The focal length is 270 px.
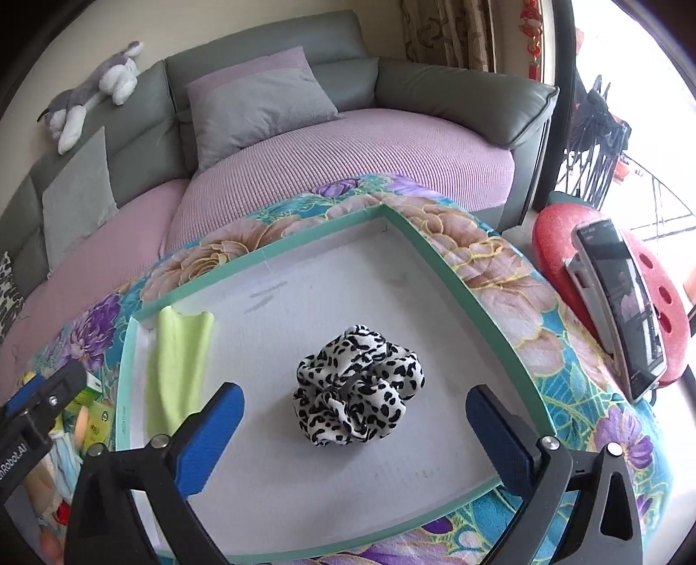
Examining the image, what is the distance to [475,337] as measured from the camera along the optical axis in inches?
6.46

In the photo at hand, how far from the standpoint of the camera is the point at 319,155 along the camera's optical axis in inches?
17.36

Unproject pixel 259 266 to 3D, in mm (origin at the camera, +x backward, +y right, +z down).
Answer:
(-235, -87, -37)

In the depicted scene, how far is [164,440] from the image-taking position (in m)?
0.063

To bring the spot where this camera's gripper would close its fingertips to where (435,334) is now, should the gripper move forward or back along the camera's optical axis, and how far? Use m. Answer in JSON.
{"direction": "forward", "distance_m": 0.050}

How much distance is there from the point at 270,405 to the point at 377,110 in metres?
0.862

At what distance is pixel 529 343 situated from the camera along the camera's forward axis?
6.02 inches

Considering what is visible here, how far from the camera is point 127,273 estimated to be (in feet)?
1.161

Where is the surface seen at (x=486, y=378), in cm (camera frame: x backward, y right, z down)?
(-15.1, 8.5, 4.5)

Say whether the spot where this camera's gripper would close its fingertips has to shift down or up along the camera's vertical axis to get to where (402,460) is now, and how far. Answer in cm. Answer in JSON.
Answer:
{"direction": "down", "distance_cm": 5.3}

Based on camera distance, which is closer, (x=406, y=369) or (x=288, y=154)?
(x=406, y=369)

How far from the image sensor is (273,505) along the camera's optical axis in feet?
0.420

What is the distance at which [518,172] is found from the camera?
550 mm

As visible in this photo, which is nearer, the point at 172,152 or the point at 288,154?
the point at 288,154

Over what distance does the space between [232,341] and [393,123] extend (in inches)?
23.56

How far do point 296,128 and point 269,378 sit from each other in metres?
0.664

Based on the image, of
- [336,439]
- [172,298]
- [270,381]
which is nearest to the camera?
[336,439]

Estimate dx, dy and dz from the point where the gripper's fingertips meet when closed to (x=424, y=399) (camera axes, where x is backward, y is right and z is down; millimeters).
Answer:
(-26, 43, 21)

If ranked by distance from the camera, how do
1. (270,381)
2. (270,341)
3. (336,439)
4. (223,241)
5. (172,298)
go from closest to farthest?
(336,439), (270,381), (270,341), (172,298), (223,241)

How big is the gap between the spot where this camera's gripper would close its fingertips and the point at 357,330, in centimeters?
2.7

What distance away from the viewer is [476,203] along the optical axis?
53.5 centimetres

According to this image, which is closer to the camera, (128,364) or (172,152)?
(128,364)

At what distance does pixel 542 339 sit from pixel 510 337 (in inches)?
1.08

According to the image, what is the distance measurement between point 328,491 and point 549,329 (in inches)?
7.39

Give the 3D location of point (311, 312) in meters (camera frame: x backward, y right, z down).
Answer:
(-0.210, -0.033, 0.004)

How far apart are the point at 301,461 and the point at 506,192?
71.1 cm

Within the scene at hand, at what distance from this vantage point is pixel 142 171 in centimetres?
60.0
